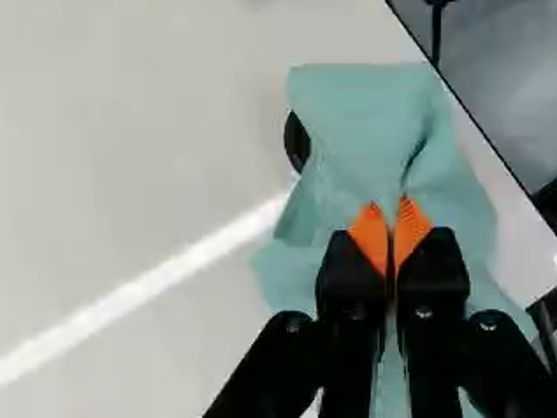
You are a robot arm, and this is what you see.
Prompt: Check whether the distance from the camera to pixel [180, 294] exceeds 15 cm. (Y/N)
Response: Y

Prompt: I need the actual distance from pixel [60, 69] to pixel [174, 297], not the on-screen one. I need it in cm.
Response: 22

Prompt: What's the distance to pixel [69, 394] from the camera position? I need it in cm.
Response: 37

Prompt: How far into the scene is pixel [60, 69], counting from the camera? I need it in cm.
Response: 40

Prompt: For this image, determine the depth of pixel [257, 41]. I need it in cm.
Response: 36

Prompt: What is the distance between the camera and pixel [215, 332]? I need it in cm.
Response: 34

